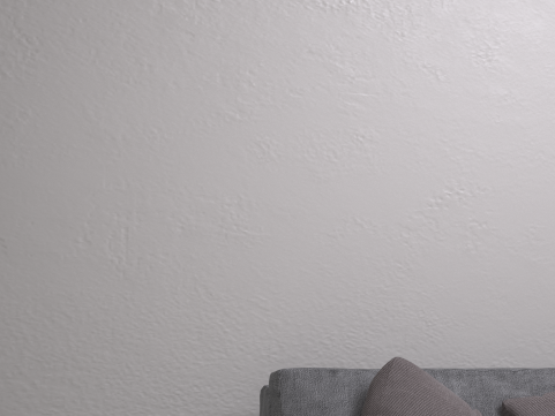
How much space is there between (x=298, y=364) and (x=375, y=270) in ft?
1.04

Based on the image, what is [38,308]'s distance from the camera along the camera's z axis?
2.49m

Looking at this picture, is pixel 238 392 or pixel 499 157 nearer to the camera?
pixel 238 392

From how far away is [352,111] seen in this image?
8.77ft

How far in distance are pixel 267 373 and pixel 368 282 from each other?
35 centimetres

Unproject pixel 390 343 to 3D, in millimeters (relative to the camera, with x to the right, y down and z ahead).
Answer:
(295, 357, 2657)

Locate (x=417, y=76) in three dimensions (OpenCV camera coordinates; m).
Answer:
(0.37, -0.35, 2.72)

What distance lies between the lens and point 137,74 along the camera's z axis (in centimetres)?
257

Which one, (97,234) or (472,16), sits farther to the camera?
(472,16)

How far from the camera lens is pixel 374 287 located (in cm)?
266

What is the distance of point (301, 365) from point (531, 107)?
3.11 ft

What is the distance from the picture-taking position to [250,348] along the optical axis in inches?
102

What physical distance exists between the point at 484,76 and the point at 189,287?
0.97m

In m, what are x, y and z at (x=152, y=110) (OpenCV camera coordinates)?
(-0.30, -0.24, 2.57)

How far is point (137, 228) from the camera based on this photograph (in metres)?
2.55

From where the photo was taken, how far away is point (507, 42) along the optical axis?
9.10 ft

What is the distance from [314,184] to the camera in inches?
104

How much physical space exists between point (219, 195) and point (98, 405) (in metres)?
0.58

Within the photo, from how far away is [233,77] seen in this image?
8.58ft

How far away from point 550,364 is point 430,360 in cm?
35

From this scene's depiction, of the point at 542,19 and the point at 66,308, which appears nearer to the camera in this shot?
the point at 66,308
